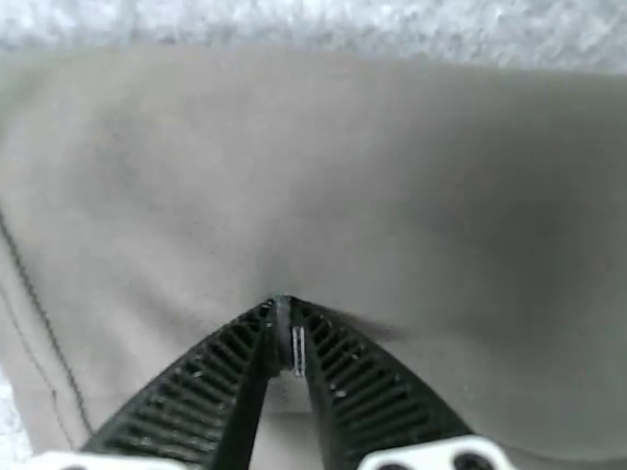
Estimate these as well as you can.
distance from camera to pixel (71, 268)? 0.141 m
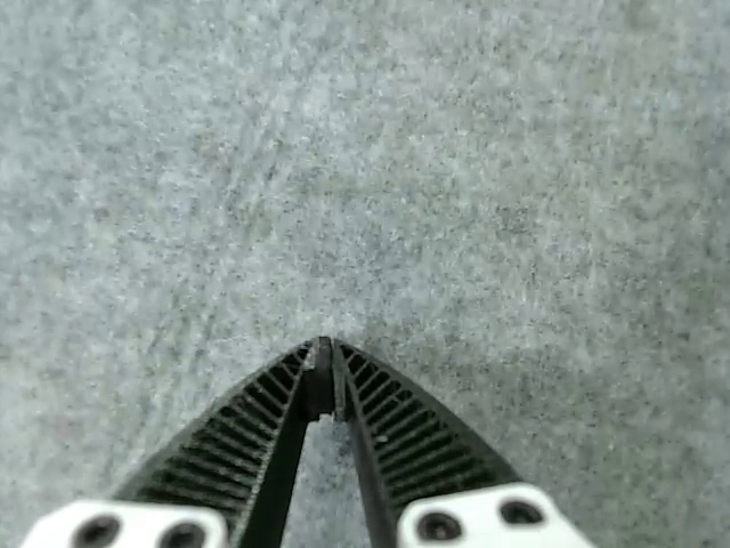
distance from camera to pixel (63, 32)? 0.130 m
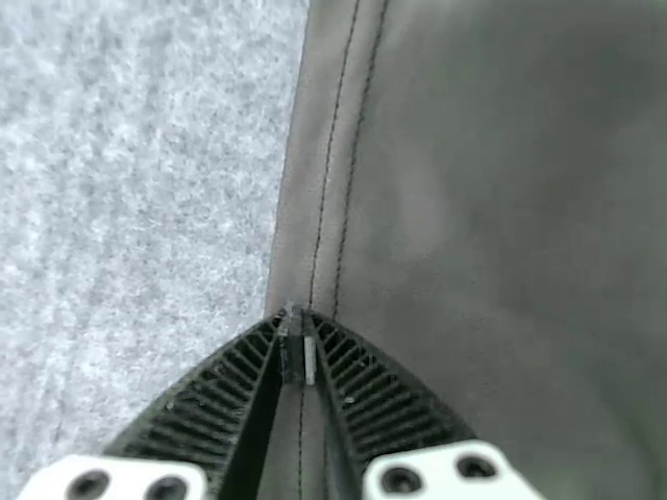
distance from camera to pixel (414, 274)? 0.125 m
